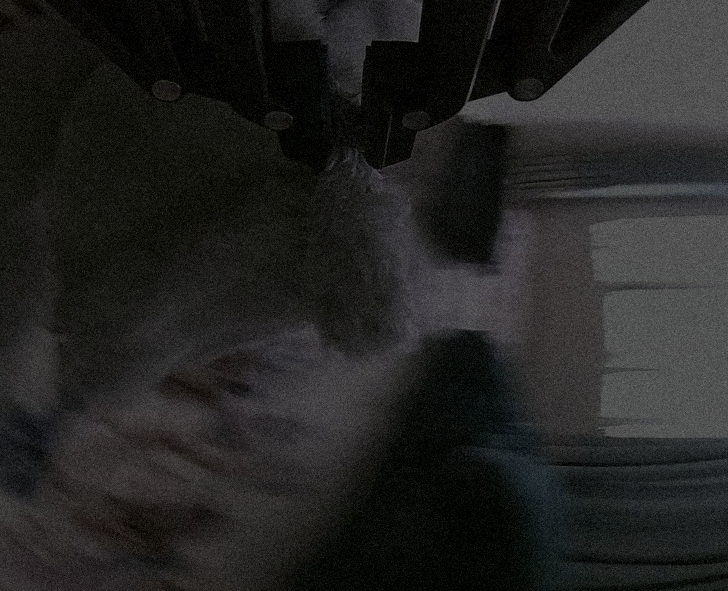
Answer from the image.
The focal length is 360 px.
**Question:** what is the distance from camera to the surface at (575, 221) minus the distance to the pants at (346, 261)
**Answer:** approximately 175.8 cm

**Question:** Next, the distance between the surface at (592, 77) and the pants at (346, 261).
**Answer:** approximately 257.6 cm

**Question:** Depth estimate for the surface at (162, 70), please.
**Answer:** approximately 5.1 cm

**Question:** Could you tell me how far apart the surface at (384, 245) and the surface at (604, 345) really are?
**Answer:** approximately 190.9 cm

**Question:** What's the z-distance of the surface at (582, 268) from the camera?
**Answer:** approximately 173.1 cm

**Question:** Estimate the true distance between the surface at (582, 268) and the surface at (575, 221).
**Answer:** approximately 32.5 cm

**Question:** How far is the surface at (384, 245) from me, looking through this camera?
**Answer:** approximately 10.2 cm

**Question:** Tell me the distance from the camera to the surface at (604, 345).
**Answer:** approximately 154.0 cm

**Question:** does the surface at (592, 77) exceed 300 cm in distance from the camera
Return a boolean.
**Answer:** false

